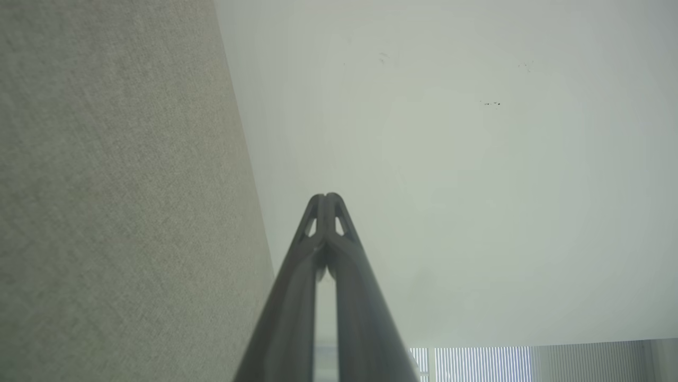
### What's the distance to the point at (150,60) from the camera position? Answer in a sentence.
The point at (150,60) is at a depth of 18.3 centimeters.

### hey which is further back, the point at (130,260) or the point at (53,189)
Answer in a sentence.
Of the point at (130,260) and the point at (53,189), the more remote from the camera is the point at (130,260).

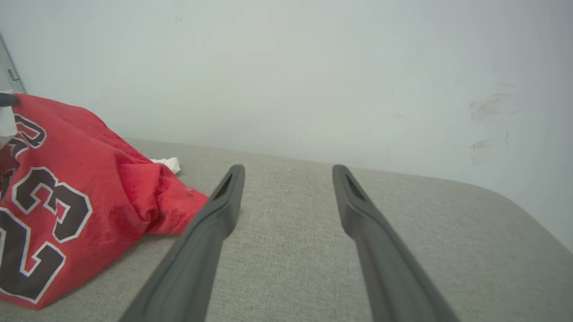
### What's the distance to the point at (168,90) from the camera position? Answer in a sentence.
The point at (168,90) is at a depth of 59.8 centimeters.

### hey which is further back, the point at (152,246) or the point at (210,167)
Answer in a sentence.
Of the point at (152,246) and the point at (210,167), the more remote from the camera is the point at (210,167).

